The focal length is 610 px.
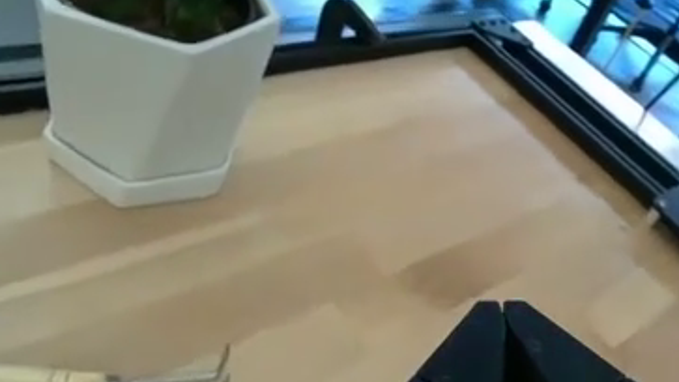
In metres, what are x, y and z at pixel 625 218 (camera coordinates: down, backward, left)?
(0.026, -0.564, -0.284)

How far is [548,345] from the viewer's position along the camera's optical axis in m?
0.080

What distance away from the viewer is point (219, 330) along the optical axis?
38.5cm

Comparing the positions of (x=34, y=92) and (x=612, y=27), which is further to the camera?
(x=612, y=27)

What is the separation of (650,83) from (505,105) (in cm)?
243.0

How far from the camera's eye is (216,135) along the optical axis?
1.401ft

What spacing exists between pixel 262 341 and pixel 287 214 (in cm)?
11.4

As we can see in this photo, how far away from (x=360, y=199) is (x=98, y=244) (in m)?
0.191

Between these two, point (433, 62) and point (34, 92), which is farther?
point (433, 62)

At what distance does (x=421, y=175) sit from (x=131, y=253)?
9.72 inches

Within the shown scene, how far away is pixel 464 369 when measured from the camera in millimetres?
73

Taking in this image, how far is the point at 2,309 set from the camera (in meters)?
0.367

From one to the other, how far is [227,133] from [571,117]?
15.62 inches

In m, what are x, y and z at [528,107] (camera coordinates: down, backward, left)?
(-0.095, -0.670, -0.215)

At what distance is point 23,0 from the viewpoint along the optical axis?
2099 millimetres

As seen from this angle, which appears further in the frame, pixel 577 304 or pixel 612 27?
pixel 612 27

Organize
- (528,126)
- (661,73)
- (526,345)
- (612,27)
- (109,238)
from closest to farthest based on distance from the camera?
(526,345) < (109,238) < (528,126) < (612,27) < (661,73)

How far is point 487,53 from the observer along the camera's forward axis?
2.351 feet

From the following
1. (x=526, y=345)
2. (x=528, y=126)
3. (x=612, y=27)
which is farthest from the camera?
(x=612, y=27)

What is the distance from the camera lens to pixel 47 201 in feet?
1.410

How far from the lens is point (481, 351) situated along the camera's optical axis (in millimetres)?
79

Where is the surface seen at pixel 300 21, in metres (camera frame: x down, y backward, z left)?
(-0.646, -2.409, 0.138)

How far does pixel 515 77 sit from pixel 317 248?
37.3 centimetres
